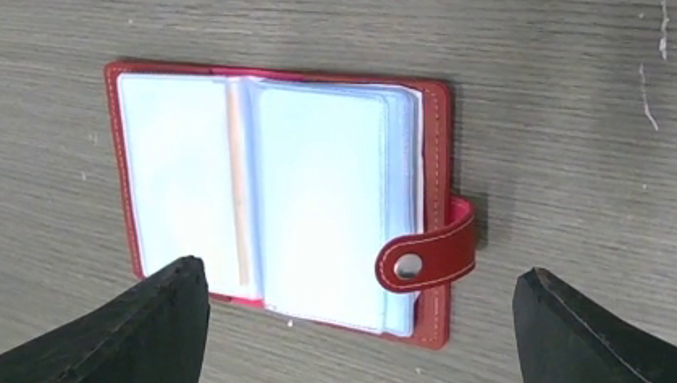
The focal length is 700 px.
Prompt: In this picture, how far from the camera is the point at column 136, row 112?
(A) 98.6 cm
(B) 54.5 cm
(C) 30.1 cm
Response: C

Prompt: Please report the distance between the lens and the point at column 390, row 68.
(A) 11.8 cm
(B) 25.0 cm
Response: B

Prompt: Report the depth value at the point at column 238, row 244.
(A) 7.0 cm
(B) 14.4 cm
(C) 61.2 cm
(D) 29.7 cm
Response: D

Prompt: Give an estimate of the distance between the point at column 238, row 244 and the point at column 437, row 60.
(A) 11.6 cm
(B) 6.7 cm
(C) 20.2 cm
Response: A

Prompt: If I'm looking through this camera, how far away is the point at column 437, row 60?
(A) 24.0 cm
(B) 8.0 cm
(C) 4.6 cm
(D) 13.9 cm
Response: A

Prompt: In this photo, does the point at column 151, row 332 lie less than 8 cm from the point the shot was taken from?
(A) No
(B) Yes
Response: A

